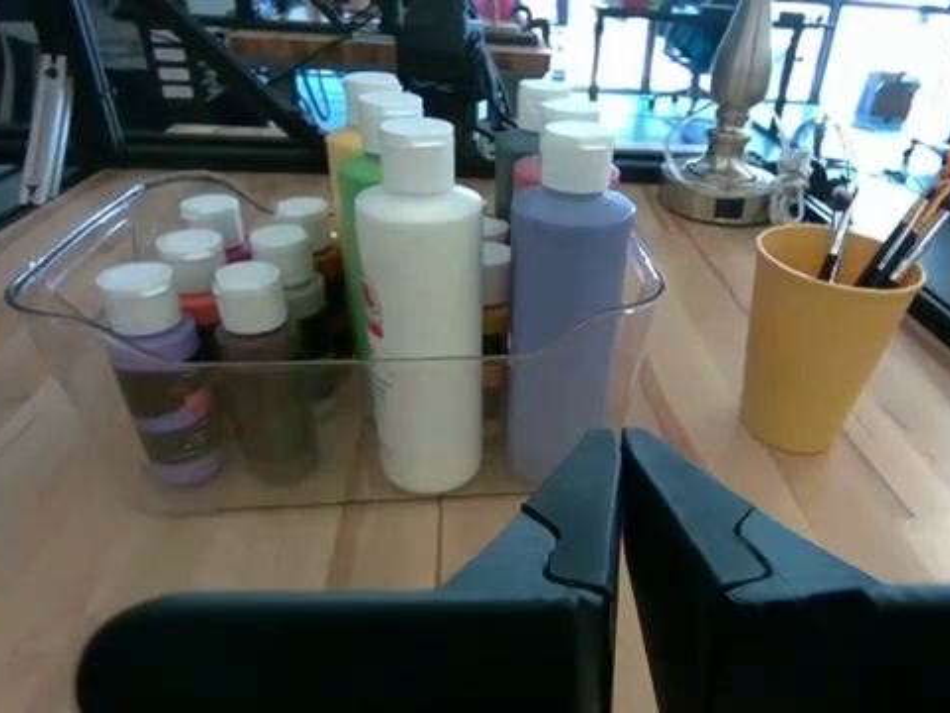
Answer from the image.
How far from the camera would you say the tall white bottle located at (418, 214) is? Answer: Close to 22.9 cm.
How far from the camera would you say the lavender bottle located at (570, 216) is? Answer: Close to 24.2 cm.
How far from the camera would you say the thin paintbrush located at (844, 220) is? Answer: Close to 34.3 cm.
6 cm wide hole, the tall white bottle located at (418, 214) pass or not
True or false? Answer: true
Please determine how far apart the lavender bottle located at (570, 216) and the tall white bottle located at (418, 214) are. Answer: I get 5.6 cm.
